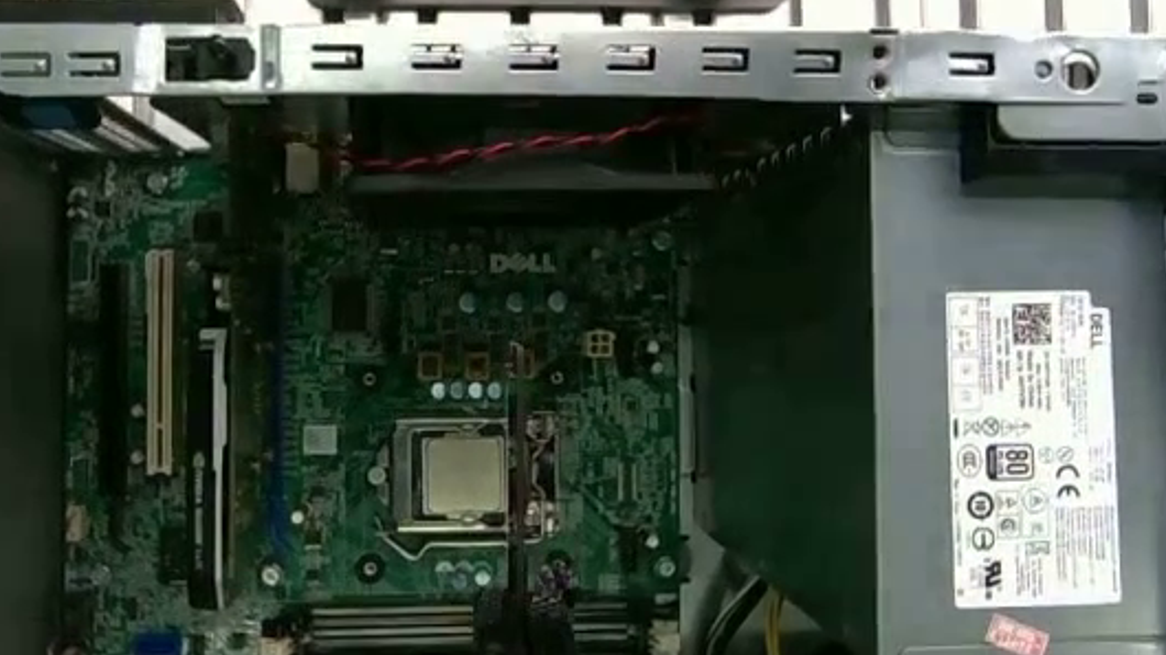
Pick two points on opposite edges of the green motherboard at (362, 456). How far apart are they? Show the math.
Actual size ≈ 24.3 cm
Edges: (67, 456), (678, 456)
Size in pixels = 678 - 67 = 611 px
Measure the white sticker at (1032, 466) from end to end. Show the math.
Actual size ≈ 7.7 cm
Edges: (1026, 292), (1038, 604)
Size in pixels = sqrt((1038 - 1026)^2 + (604 - 292)^2) = 312 px
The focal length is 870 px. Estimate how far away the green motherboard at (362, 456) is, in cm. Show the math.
Distance = focal length * actual size / size in pixels = 870 * 24.3 / 611 = 34.6 cm
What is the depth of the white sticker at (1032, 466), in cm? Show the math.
Distance = focal length * actual size / size in pixels = 870 * 7.7 / 312 = 21.5 cm
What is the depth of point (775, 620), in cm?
32.9
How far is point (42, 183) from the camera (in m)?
0.332
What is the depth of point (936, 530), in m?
0.212
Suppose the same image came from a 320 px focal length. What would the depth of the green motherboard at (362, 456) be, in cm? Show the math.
Distance = focal length * actual size / size in pixels = 320 * 24.3 / 611 = 12.7 cm
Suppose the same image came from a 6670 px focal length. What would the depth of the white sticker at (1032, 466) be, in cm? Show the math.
Distance = focal length * actual size / size in pixels = 6670 * 7.7 / 312 = 164.6 cm
